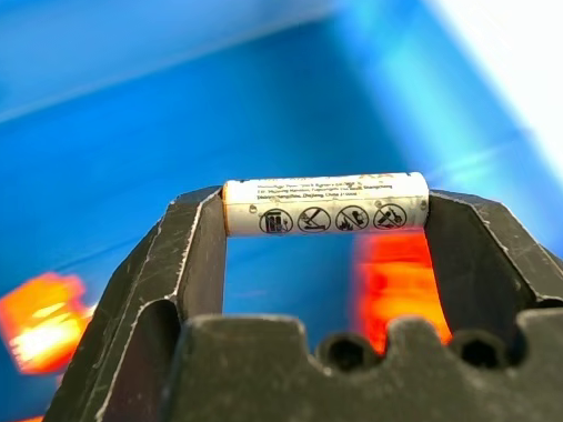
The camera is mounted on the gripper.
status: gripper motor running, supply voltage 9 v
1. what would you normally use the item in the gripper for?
it's a battery, so it's normally used to power small electronic devices.
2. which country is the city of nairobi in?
kenya
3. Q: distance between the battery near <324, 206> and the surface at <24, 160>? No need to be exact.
About 7 in
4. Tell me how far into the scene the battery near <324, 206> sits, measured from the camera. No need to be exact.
About 4 in
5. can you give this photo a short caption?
a gripper holding a small battery
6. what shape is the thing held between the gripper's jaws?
it's a cylinder.
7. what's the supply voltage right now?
9 v
